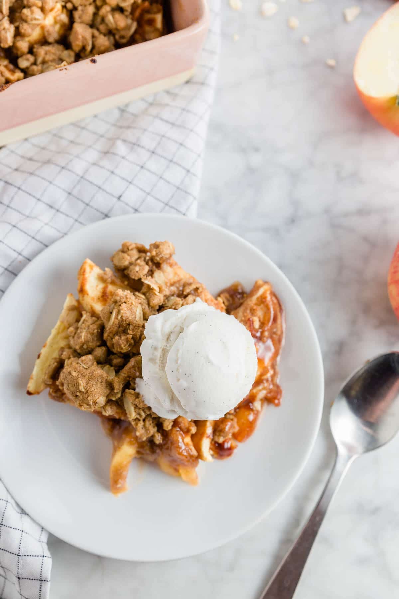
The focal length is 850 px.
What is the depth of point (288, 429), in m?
0.51
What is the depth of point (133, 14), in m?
0.51
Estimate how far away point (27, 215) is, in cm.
52.3
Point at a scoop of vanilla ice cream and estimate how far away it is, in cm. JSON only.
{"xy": [196, 362], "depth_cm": 43.1}
